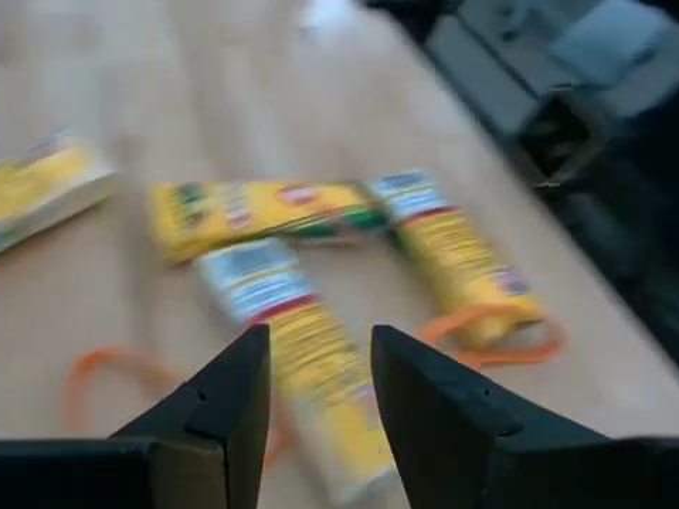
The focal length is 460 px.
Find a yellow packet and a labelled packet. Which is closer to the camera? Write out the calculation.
Yellow packet: at (472, 278), depth ≈ 19.1 cm
Labelled packet: at (255, 281), depth ≈ 16.8 cm
Compare the depths: 16.8 < 19.1
Closer: labelled packet
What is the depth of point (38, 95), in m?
0.240
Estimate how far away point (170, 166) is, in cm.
22.6
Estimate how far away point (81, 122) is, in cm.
23.3
